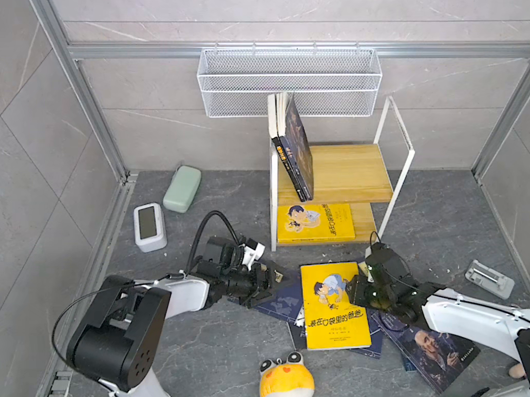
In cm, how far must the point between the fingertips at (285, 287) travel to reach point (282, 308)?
5.5
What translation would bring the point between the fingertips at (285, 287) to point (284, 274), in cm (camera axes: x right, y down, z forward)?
-0.1, -3.9, -4.3
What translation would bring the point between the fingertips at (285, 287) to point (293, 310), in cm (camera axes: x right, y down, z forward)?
2.0, 5.6, 0.2
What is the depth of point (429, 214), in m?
1.13
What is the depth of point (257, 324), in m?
0.91
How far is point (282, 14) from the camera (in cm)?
88.5
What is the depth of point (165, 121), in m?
1.12
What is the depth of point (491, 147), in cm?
118.2
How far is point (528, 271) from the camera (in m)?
1.05
